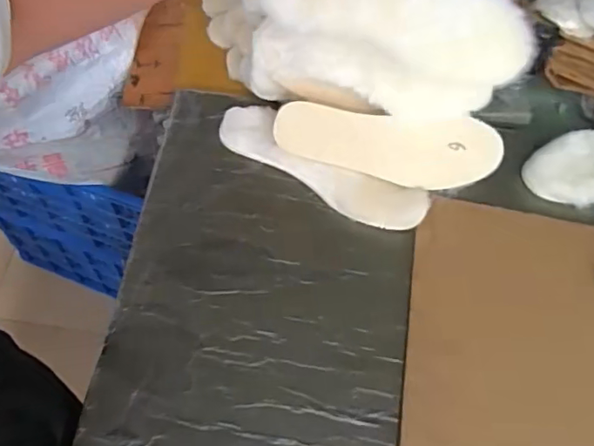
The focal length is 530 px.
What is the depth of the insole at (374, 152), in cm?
64.8
